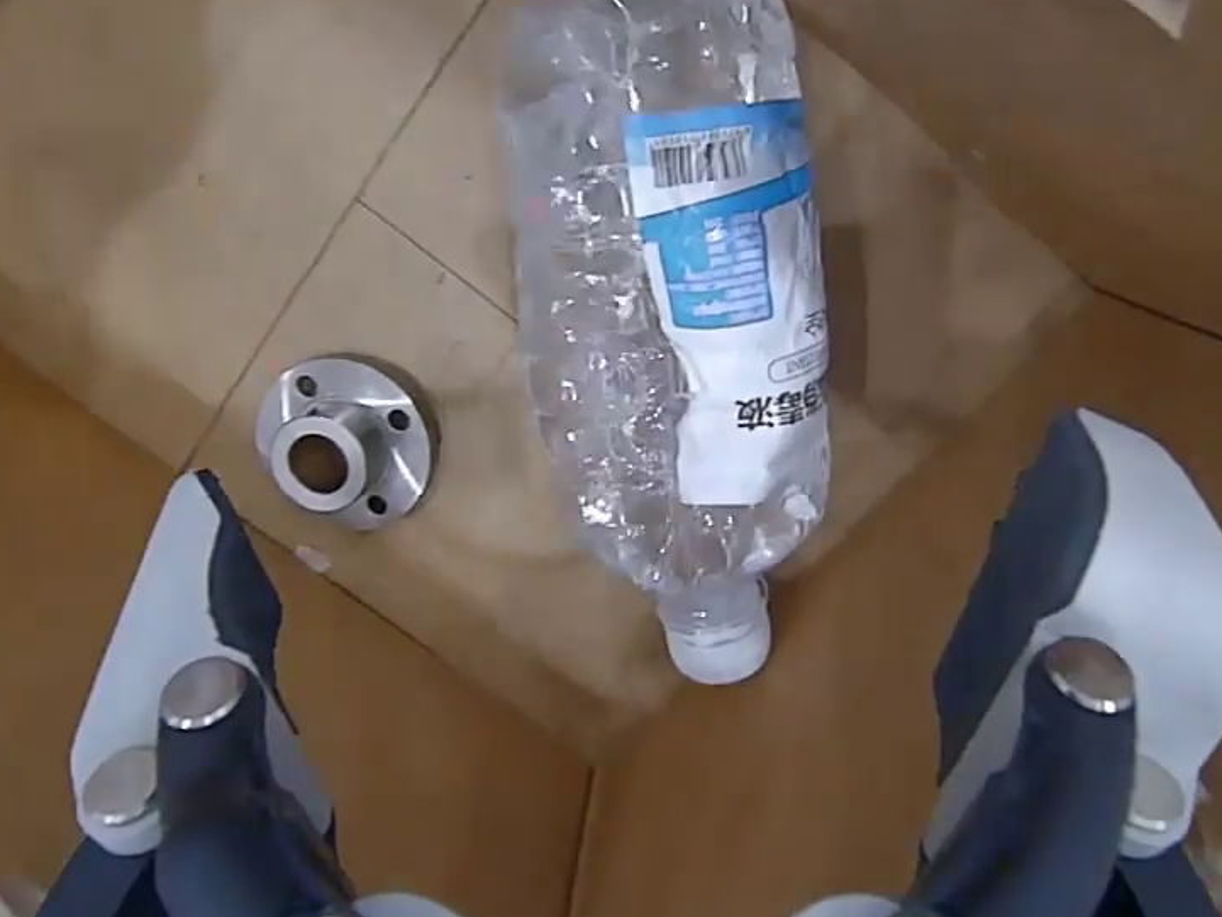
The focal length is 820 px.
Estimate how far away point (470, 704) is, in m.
0.27
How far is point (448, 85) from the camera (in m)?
0.23
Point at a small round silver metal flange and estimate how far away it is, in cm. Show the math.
Pixel: (348, 448)
Edges: (261, 404), (432, 470)
Span in the image = √((432 − 261)² + (470 − 404)²) = 183 px
Physical span ≈ 5.7 cm
Depth = focal length × physical span ÷ span in the image = 820 × 5.7 ÷ 183 = 25.5 cm
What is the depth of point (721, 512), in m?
0.20
